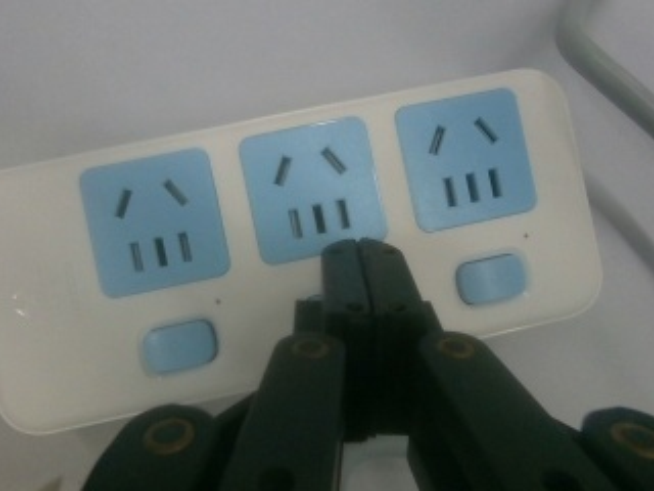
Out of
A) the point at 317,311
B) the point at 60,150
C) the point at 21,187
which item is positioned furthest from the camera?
the point at 60,150

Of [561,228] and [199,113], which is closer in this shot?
[561,228]

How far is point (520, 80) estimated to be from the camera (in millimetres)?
121

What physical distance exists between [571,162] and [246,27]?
0.355 feet

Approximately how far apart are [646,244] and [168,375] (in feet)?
0.529

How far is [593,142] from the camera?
0.154 m

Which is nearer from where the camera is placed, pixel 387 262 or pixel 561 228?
pixel 387 262

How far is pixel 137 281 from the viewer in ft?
0.370

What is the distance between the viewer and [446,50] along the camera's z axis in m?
0.151

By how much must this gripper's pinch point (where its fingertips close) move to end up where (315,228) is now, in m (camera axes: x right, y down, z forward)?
(-0.010, -0.011, 0.003)

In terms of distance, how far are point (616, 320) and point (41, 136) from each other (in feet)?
0.666

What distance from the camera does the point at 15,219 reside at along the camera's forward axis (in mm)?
112

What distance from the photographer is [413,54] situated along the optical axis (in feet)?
0.492

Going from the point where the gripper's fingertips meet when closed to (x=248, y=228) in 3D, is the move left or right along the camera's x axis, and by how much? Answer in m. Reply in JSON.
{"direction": "left", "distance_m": 0.027}

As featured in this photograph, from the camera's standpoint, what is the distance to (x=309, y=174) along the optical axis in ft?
0.381

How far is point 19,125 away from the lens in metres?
0.141

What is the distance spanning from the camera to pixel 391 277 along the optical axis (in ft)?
0.274

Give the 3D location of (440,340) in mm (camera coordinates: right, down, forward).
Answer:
(18, 15, 72)

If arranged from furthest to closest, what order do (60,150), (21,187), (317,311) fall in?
1. (60,150)
2. (21,187)
3. (317,311)

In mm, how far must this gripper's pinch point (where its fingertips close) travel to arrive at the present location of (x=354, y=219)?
14

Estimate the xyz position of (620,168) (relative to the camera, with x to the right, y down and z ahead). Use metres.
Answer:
(0.102, -0.027, 0.155)

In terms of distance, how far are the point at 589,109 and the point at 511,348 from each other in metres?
0.087

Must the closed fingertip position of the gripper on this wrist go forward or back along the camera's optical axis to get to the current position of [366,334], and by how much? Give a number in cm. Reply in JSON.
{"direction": "back", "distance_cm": 3.7}

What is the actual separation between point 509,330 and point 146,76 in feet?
0.446

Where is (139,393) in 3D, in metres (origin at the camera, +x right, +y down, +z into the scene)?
(-0.048, 0.038, 0.113)

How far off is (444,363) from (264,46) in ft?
0.399
